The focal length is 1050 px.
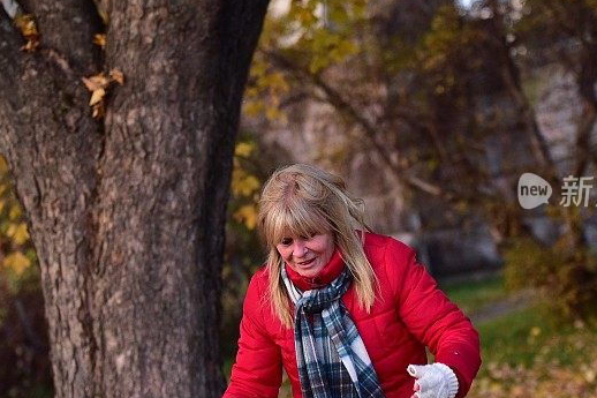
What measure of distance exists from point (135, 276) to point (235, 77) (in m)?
1.01

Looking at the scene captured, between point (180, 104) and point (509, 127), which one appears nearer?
point (180, 104)

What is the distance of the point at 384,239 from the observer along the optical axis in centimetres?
293

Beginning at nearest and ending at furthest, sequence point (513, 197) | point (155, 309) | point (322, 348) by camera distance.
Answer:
point (322, 348)
point (155, 309)
point (513, 197)

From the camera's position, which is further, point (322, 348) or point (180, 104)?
point (180, 104)

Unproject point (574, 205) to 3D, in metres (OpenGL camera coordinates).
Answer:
(2.63, -0.07, -9.98)

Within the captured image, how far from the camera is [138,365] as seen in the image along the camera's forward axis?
161 inches

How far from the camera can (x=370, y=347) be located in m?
2.82

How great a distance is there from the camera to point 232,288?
13490 mm

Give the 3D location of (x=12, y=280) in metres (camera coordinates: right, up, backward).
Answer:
(-3.10, -0.88, -11.41)

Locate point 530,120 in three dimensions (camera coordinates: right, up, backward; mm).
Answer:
(2490, 840, -11228)

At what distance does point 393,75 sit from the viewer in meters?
12.2

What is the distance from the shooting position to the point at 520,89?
1146 cm

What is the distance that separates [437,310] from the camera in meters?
2.77

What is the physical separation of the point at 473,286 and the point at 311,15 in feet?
32.8

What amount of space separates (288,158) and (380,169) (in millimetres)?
1365

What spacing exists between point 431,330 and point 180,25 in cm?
199

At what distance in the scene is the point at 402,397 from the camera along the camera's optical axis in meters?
2.83

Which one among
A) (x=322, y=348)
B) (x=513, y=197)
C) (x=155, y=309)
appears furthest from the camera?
(x=513, y=197)

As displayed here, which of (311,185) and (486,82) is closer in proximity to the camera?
(311,185)

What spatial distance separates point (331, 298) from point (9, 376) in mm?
9771

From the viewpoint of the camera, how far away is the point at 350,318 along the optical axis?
2815mm

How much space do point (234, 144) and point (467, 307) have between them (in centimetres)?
1028
